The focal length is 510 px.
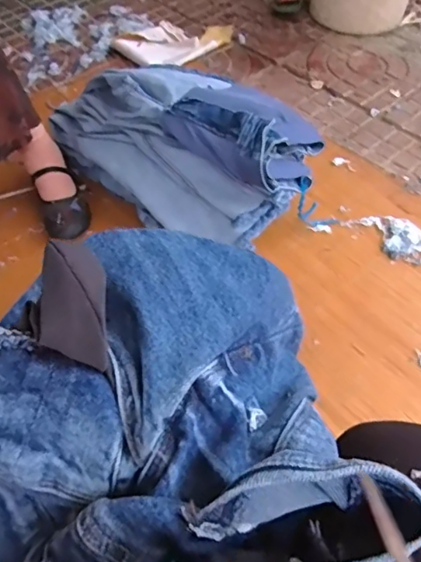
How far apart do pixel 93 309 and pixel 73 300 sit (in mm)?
10

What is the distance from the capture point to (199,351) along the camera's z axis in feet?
0.839

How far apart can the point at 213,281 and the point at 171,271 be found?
0.079 ft

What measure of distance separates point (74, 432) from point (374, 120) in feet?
3.743

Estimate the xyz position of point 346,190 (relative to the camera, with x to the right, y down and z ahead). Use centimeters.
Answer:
(27.1, -18.2, 102.0)

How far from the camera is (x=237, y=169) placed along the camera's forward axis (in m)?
0.813

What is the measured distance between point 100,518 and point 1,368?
0.078 meters

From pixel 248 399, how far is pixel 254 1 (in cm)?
173.4

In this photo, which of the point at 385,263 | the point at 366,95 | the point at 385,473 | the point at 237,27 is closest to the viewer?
the point at 385,473

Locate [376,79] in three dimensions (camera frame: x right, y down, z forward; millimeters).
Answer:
(429, -521, 1305)

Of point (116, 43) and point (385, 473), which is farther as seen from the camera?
point (116, 43)

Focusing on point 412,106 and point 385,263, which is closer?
point 385,263

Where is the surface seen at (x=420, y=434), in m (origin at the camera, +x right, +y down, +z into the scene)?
(0.124, 0.090, 0.312)

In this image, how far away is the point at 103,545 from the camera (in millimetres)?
226

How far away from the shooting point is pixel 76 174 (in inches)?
43.06

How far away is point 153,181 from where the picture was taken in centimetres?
91.5

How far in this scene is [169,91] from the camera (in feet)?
2.971

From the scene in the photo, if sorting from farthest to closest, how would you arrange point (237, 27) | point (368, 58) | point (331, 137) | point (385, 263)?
point (237, 27) > point (368, 58) > point (331, 137) > point (385, 263)

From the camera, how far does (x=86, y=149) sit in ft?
3.331

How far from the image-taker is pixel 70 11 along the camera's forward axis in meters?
1.747

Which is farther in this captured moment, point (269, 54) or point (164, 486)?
point (269, 54)

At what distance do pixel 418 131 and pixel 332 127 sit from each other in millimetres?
192

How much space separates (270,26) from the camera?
5.052ft
